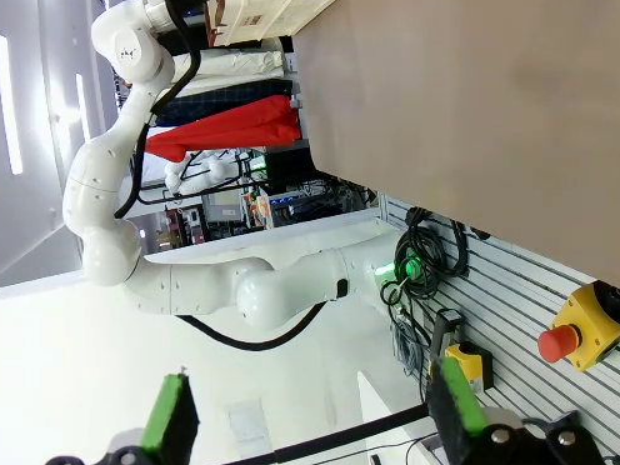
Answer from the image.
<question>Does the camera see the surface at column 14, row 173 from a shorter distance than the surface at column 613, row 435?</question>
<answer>no</answer>
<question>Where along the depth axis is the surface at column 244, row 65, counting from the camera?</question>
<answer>roughly 1890 millimetres</answer>
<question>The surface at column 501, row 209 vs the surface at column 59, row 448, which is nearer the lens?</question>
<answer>the surface at column 501, row 209</answer>
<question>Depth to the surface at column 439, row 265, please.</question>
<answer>roughly 848 millimetres</answer>
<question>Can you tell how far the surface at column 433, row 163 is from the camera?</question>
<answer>roughly 546 millimetres</answer>
